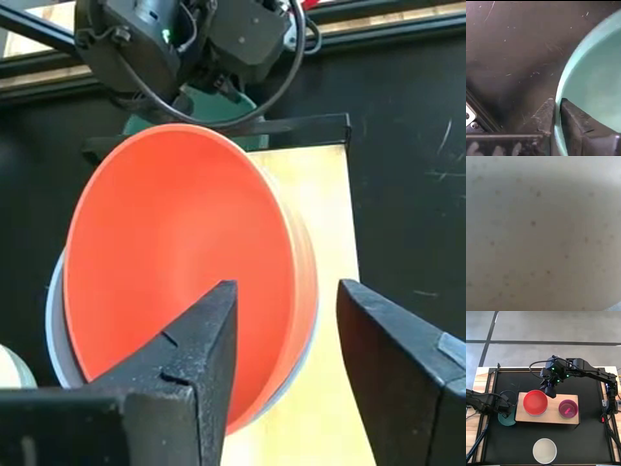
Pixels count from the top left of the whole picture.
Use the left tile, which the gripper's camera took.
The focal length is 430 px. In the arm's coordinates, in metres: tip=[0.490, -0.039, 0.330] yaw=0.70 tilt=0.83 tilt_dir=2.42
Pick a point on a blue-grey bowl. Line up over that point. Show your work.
Blue-grey bowl: pixel (56, 339)
Where the gripper would land: (323, 395)
Offset right in the image: about -0.136 m
Offset up in the image: about 0.017 m
Image right, in the arm's axes = (cos(yaw), sin(yaw)) = (cos(0.70), sin(0.70)) = (0.765, 0.644)
Image up, in the arm's axes = (-sin(yaw), cos(yaw)) = (-0.644, 0.765)
Move = offset right * image right + offset up * image up = -0.136 * (0.765, 0.644) + 0.017 * (-0.644, 0.765) = (-0.115, -0.075) m
Target = tip + move = (0.490, -0.039) + (-0.115, -0.075) = (0.375, -0.114) m
Distance to move = sqrt((-0.115)^2 + (-0.075)^2) = 0.137 m
Lined up before the move (within 0.02 m)? 0.137 >= 0.02, so no
